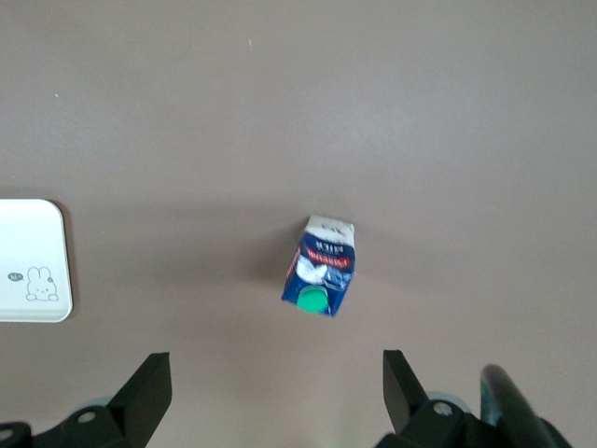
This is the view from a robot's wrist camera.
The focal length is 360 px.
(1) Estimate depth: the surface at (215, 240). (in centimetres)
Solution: 60.7
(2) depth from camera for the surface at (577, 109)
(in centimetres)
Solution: 54.3
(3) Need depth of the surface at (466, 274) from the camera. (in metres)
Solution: 0.597
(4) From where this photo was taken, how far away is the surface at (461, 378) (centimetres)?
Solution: 62.9
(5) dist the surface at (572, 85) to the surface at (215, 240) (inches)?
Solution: 23.7
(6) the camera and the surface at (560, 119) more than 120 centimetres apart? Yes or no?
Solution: No.
